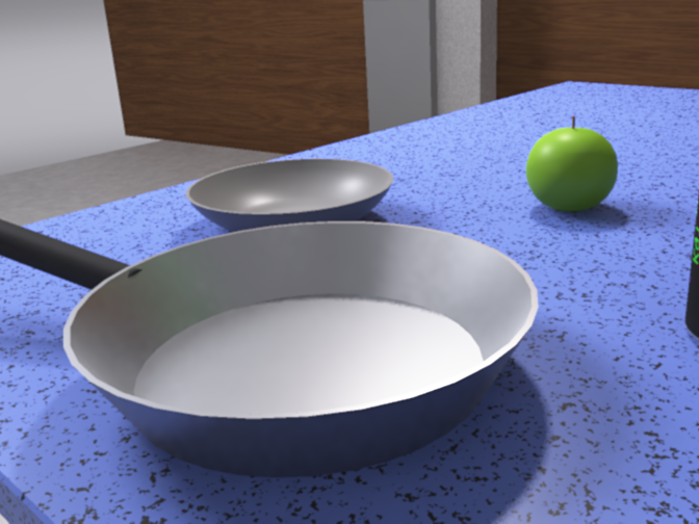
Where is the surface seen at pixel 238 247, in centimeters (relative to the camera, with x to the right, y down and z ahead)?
(-7.2, -0.9, 50.1)

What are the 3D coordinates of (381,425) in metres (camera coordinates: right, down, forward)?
(0.013, 0.066, 0.310)

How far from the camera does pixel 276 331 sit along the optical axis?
457mm

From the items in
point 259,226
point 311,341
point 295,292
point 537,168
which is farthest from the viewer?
point 537,168

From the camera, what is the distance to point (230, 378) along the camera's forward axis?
40.6cm

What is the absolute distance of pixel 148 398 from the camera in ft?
1.29

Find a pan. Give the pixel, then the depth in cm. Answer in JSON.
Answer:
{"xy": [282, 336], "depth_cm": 45.0}

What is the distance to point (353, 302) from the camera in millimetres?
490

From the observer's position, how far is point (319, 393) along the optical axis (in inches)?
15.21

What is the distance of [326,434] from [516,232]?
34.8 cm

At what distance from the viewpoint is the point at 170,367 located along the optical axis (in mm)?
422

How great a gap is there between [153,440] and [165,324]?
0.12m

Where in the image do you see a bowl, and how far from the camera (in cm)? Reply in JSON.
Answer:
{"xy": [289, 192], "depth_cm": 71.2}

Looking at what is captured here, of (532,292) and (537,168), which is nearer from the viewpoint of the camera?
(532,292)

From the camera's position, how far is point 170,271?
0.47m

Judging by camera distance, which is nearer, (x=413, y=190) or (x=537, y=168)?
(x=537, y=168)

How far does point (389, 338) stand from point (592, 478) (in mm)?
152

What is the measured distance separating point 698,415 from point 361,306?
0.21 m

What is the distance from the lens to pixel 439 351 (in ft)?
1.38
